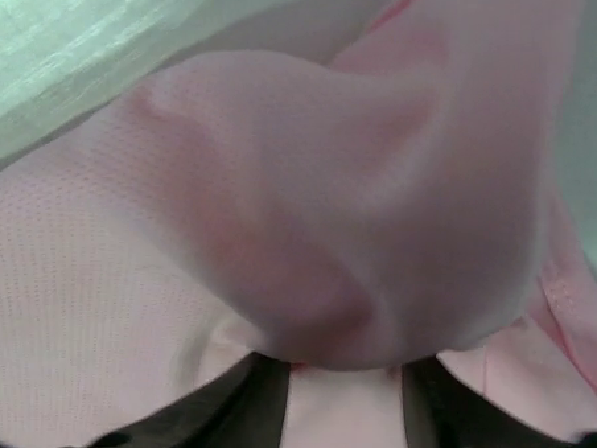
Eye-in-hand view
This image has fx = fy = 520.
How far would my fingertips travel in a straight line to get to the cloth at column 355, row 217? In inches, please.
2.1 in
